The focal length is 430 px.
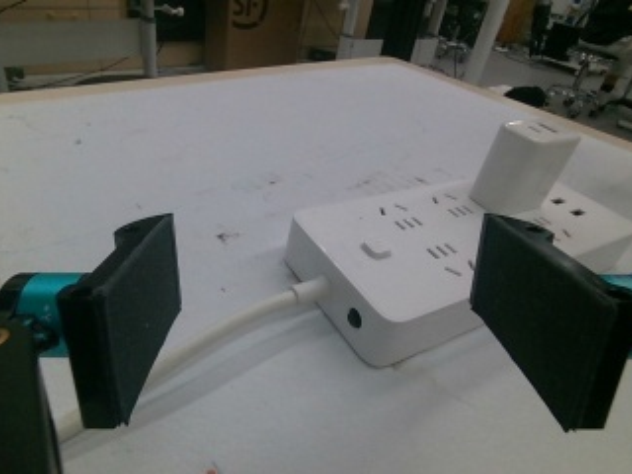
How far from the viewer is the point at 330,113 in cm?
44.6

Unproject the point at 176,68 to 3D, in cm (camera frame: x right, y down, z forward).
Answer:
(-83.3, -100.9, 250.3)

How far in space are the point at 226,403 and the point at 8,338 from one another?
115mm

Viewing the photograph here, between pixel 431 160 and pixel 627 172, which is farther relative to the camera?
pixel 627 172

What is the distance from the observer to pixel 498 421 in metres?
0.182

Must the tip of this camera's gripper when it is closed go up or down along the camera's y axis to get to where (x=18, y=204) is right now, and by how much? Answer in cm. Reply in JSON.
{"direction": "up", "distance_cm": 2.6}

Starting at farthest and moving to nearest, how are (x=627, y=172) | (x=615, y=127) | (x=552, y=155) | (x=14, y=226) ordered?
(x=615, y=127), (x=627, y=172), (x=552, y=155), (x=14, y=226)

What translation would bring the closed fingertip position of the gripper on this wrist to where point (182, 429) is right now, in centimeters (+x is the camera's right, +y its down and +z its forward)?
(-5.1, 6.3, 3.9)

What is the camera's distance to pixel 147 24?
5.417ft

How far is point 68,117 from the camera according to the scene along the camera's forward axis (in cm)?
34.1

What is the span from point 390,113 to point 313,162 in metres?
0.173

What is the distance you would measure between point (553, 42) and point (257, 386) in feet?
12.603

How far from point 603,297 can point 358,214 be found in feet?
0.553

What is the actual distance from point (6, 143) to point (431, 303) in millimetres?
305

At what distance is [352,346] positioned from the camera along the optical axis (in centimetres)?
19.5

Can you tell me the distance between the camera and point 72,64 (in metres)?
2.064

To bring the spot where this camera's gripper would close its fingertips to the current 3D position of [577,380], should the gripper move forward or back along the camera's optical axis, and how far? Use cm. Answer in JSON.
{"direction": "back", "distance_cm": 3.8}

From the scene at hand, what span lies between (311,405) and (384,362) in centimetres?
3.9

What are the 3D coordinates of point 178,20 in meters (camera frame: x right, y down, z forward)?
(-0.793, -1.248, 2.415)

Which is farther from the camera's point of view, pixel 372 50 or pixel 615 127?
pixel 615 127

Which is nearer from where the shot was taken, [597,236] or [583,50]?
[597,236]

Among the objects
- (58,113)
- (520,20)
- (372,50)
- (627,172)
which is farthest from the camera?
(520,20)

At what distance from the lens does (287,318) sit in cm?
20.5

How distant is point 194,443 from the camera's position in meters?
0.149

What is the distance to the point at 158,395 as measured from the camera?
16.1 cm

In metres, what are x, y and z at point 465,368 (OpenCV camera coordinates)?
(0.068, 0.060, 0.202)

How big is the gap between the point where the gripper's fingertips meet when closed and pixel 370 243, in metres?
0.100
